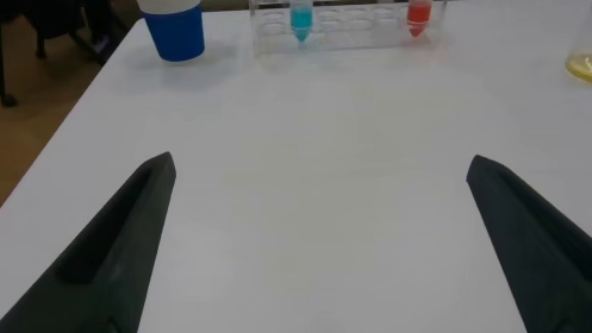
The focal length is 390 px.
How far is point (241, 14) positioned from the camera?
60.8 centimetres

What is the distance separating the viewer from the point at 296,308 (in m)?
0.237

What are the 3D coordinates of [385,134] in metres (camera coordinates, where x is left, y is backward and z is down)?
(-0.084, -0.366, -0.029)

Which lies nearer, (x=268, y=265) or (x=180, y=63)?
(x=268, y=265)

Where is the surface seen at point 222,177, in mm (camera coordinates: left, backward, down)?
(63, -329, 10)

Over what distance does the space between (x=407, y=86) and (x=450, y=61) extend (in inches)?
3.44

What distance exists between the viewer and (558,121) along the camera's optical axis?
0.374m

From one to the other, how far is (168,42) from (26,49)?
8.042 ft

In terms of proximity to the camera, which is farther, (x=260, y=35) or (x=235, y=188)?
(x=260, y=35)

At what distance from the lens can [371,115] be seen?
39.1cm

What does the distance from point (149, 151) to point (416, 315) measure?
26.7cm

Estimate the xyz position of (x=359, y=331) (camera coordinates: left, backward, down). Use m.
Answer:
(-0.038, -0.225, 0.098)

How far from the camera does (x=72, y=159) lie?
0.355 m

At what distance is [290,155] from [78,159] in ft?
0.648

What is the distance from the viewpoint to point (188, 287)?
25.0 centimetres

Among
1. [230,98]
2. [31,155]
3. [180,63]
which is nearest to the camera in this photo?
[230,98]

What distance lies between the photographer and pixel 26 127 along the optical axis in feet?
5.552

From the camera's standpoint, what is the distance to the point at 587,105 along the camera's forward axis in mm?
393

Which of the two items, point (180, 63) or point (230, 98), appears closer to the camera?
point (230, 98)

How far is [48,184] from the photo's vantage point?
330 millimetres

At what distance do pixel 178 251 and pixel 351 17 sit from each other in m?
0.420

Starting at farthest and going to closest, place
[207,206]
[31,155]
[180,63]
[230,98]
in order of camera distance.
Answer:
1. [31,155]
2. [180,63]
3. [230,98]
4. [207,206]

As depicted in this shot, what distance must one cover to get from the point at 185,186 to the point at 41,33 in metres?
1.679
